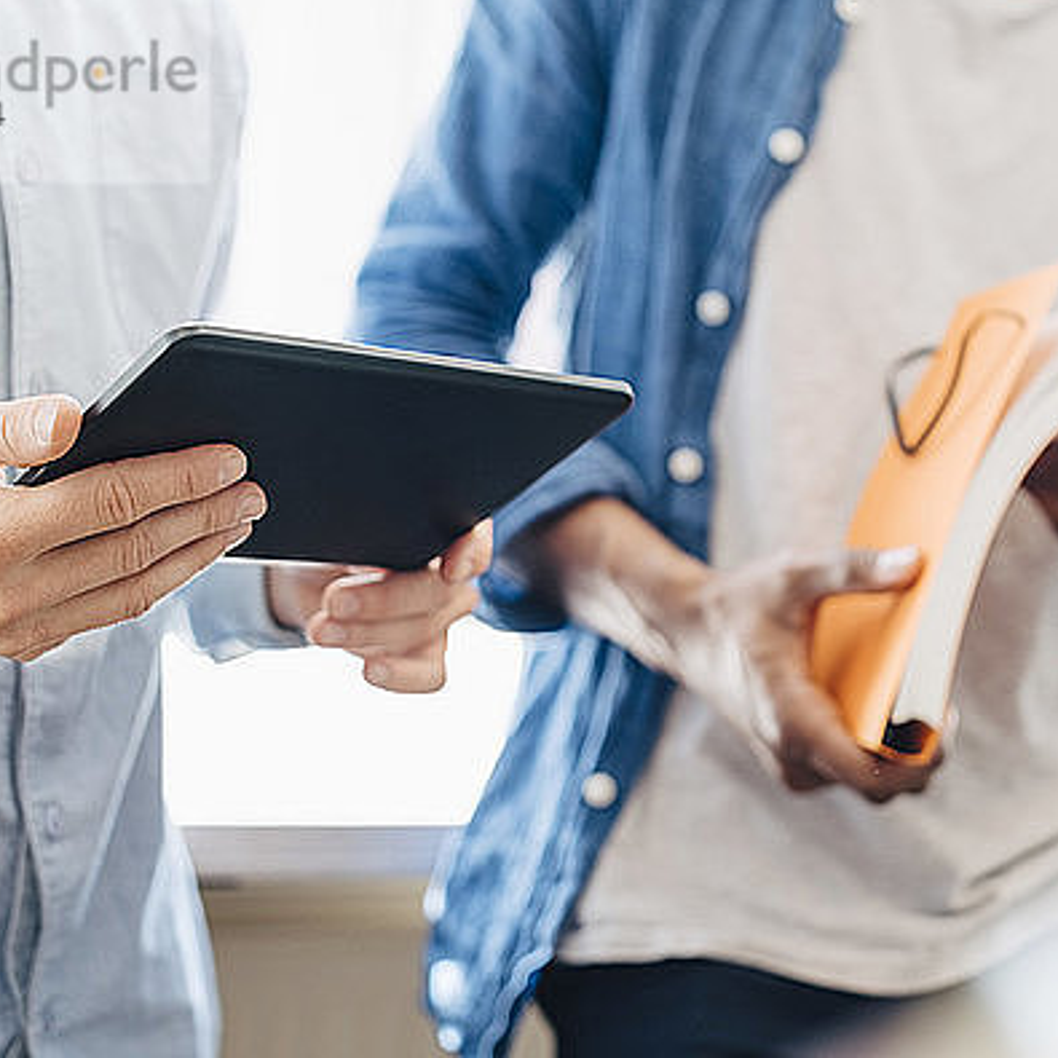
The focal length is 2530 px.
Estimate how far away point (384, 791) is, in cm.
159.8
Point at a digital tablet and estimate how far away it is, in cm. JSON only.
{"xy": [346, 437], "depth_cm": 98.2}
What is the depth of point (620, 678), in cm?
126.8
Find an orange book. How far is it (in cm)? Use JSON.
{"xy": [962, 491], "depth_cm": 109.8}
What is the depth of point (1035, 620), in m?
1.274
